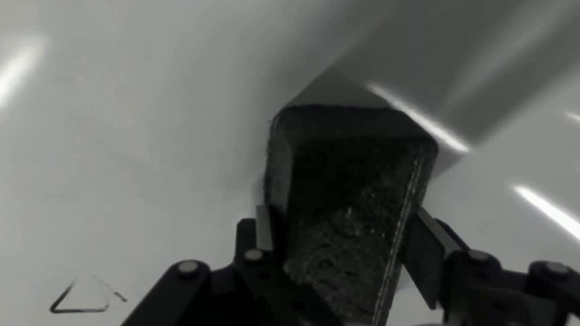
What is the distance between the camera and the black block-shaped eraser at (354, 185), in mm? roughly 146 mm
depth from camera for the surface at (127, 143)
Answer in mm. roughly 166 mm
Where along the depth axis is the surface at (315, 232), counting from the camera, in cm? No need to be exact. roughly 15 cm
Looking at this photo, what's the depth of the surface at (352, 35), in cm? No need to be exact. roughly 16 cm
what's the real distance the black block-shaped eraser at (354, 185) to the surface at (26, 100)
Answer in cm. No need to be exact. roughly 13 cm
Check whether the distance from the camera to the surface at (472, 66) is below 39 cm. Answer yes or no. yes
